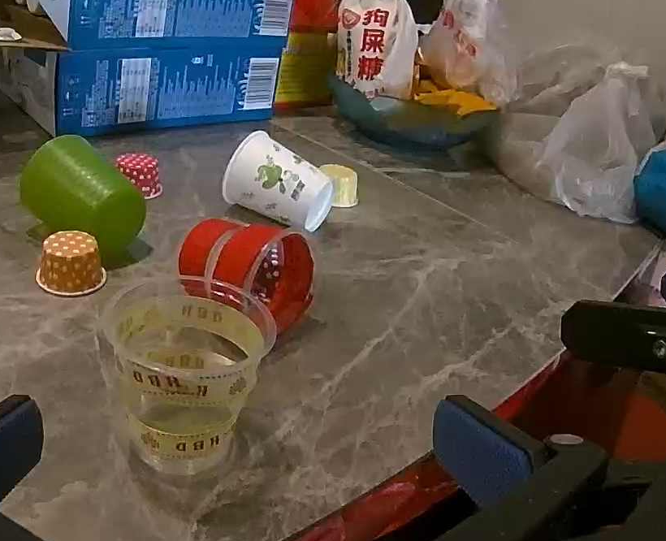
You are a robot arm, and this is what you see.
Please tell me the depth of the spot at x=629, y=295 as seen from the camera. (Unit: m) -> Around 0.625 m.
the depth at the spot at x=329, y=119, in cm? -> Around 86.5 cm.
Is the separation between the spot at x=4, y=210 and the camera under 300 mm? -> No.
